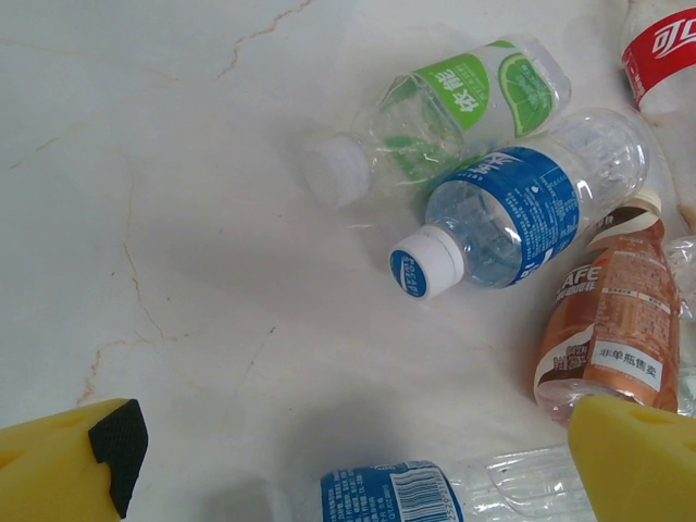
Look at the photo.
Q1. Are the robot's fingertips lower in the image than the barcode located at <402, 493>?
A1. no

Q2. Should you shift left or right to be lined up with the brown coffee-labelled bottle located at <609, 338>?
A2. right

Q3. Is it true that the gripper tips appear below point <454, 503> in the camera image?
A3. no

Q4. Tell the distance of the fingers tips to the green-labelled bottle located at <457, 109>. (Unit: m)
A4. 0.163

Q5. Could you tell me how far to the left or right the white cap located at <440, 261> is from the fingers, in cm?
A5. right by 3.8

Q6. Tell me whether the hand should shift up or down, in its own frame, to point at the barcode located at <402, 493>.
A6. down

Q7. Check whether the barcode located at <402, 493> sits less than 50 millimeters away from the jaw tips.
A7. no

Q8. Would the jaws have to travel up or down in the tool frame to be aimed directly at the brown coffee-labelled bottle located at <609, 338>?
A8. down

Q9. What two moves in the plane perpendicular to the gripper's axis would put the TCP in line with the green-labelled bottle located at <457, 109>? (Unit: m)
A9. right by 0.050 and up by 0.049

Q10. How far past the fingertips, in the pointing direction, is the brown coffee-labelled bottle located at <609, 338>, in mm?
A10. 88

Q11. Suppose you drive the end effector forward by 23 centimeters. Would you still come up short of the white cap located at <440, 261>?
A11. no

